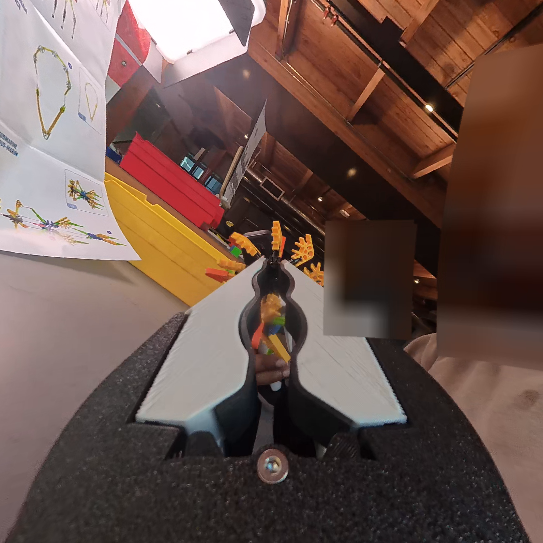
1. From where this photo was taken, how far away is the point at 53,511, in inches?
About 1.8 in.
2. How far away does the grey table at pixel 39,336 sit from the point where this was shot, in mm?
About 206 mm.
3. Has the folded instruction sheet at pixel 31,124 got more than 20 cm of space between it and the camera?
Yes.
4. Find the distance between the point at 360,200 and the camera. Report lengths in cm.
About 432.7 cm.
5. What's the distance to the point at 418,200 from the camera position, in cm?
About 414.8 cm.
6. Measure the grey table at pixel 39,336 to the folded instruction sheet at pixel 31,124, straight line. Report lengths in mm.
About 273 mm.
